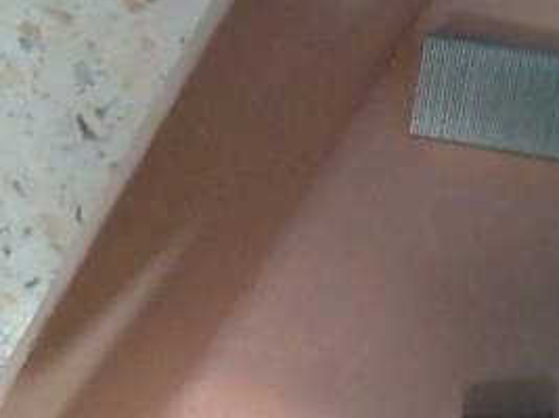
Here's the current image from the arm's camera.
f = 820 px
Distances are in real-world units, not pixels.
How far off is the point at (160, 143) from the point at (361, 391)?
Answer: 53 mm.
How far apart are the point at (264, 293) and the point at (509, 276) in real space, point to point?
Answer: 33 mm.
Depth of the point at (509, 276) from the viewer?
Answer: 103 mm.
